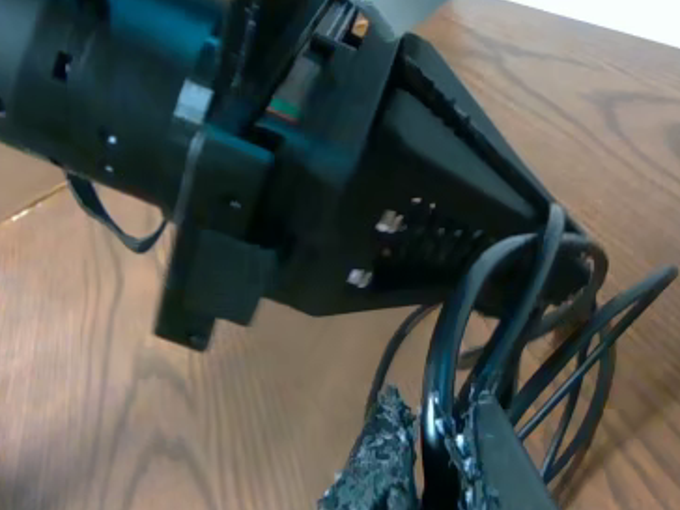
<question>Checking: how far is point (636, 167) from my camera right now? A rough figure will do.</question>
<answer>44 centimeters.</answer>
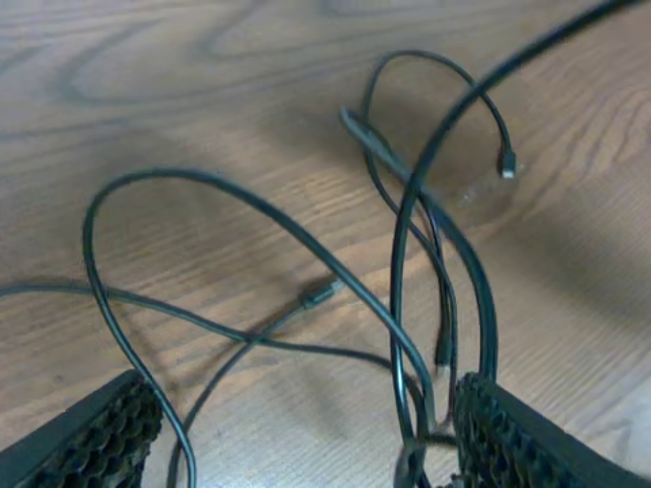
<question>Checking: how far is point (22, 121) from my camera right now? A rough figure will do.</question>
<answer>29 centimeters.</answer>
